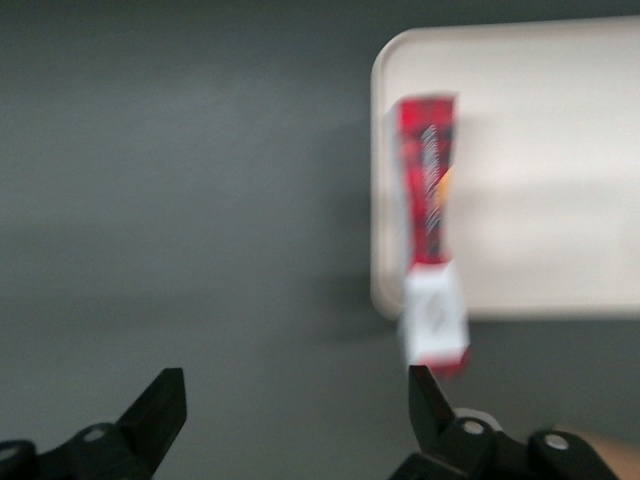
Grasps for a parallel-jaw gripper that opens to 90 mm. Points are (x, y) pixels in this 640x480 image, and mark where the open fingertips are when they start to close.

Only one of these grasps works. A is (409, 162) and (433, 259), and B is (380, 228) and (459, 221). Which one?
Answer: B

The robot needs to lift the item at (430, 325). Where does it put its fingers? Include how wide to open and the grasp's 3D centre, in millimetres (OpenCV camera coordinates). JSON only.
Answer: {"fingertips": [[392, 230], [450, 228]], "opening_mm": 50, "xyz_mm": [86, -14, 338]}

